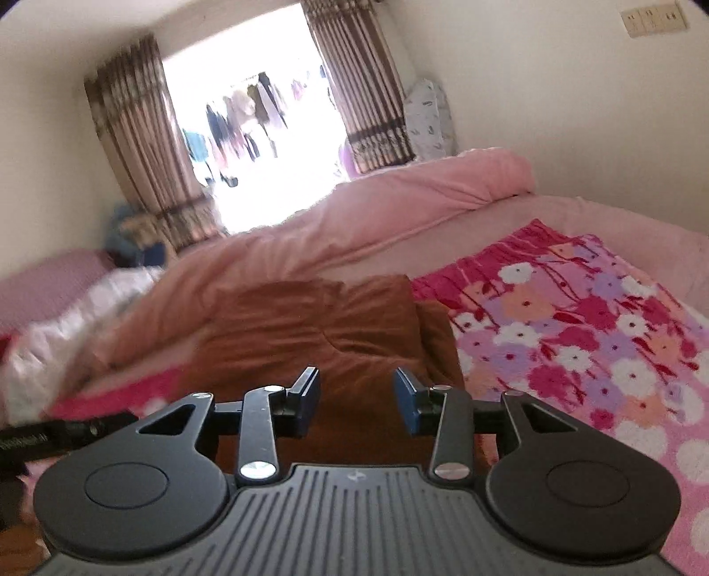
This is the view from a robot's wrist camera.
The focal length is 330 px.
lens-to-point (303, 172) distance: 2.88 m
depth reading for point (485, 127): 1.70 m
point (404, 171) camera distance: 0.79 m
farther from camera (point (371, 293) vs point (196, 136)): point (196, 136)
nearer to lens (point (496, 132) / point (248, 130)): point (496, 132)
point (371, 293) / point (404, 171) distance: 0.59 m
